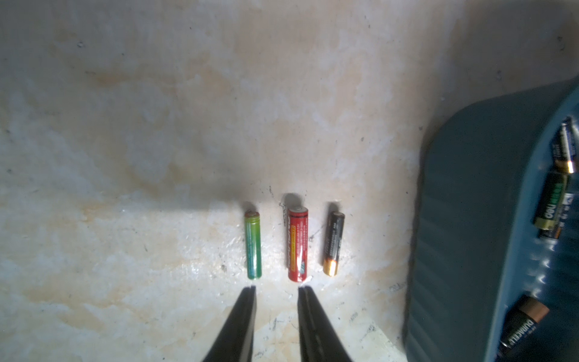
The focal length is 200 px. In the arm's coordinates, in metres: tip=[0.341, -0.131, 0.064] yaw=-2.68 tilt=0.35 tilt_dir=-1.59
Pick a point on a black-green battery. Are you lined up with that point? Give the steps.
Black-green battery: at (252, 215)
Going straight down, the gripper lands at: (271, 246)
Error right in the picture ≈ -0.012 m
Error up in the picture ≈ 0.025 m
Picture right, in the arm's axes = (cos(yaw), sin(yaw)) = (cos(-2.68), sin(-2.68)) = (-0.895, -0.445)
Picture up, in the arm's axes = (-sin(yaw), cos(yaw)) = (0.445, -0.895)
Move = error right × picture right + error up × picture up = -0.012 × (-0.895, -0.445) + 0.025 × (0.445, -0.895) = (0.022, -0.017) m
New position = tip + move = (0.341, -0.131) + (0.022, -0.017) = (0.363, -0.148) m
Distance to move = √(0.022² + (-0.017)²) = 0.028 m
Lined up (within 0.02 m)? 0.028 ≥ 0.02, so no
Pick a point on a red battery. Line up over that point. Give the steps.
Red battery: at (296, 213)
Going straight down, the gripper lands at: (271, 246)
Error right in the picture ≈ 0.015 m
Error up in the picture ≈ 0.026 m
Picture right, in the arm's axes = (cos(yaw), sin(yaw)) = (cos(-2.68), sin(-2.68)) = (-0.895, -0.445)
Picture up, in the arm's axes = (-sin(yaw), cos(yaw)) = (0.445, -0.895)
Move = error right × picture right + error up × picture up = 0.015 × (-0.895, -0.445) + 0.026 × (0.445, -0.895) = (-0.002, -0.030) m
New position = tip + move = (0.341, -0.131) + (-0.002, -0.030) = (0.339, -0.161) m
Distance to move = √((-0.002)² + (-0.030)²) = 0.030 m
Lined up before moving (within 0.02 m)? 0.030 ≥ 0.02, so no
